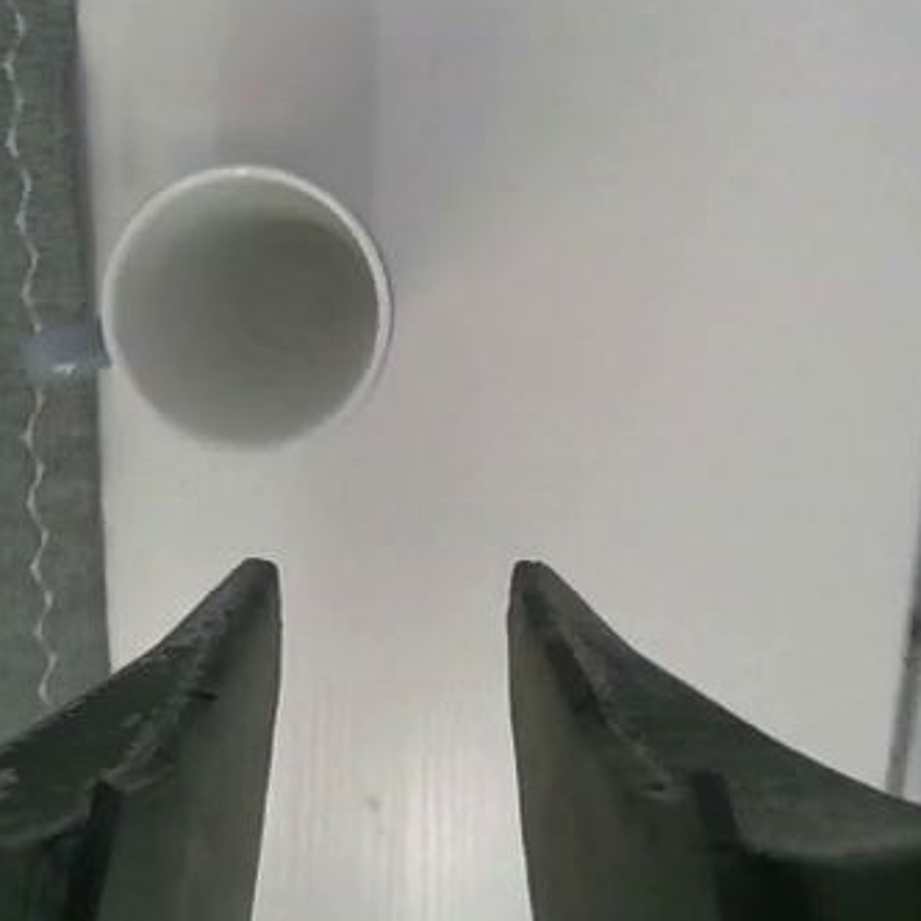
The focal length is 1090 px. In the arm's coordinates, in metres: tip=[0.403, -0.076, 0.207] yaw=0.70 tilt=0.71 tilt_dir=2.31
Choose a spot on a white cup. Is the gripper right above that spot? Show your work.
White cup: at (245, 289)
Spot straight below the gripper: (410, 392)
Error right in the picture ~ -0.050 m
Error up in the picture ~ 0.033 m
Picture right, in the arm's axes = (cos(yaw), sin(yaw)) = (cos(0.70), sin(0.70)) = (0.765, 0.644)
Picture up, in the arm's axes = (-sin(yaw), cos(yaw)) = (-0.644, 0.765)
Move = error right * picture right + error up * picture up = -0.050 * (0.765, 0.644) + 0.033 * (-0.644, 0.765) = (-0.060, -0.007) m
Goal = tip + move = (0.403, -0.076) + (-0.060, -0.007) = (0.343, -0.083) m
Distance to move = sqrt((-0.060)**2 + (-0.007)**2) = 0.060 m
Lined up (within 0.02 m)? 0.060 >= 0.02, so no
